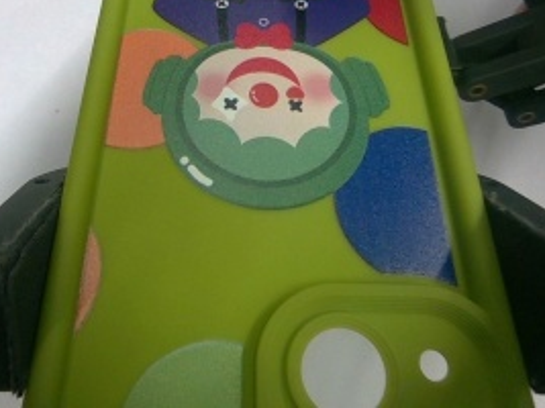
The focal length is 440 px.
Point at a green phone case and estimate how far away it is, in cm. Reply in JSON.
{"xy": [245, 225], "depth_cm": 6.9}
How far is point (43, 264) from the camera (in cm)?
6.7
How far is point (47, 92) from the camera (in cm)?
19.5
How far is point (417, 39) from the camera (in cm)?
8.7
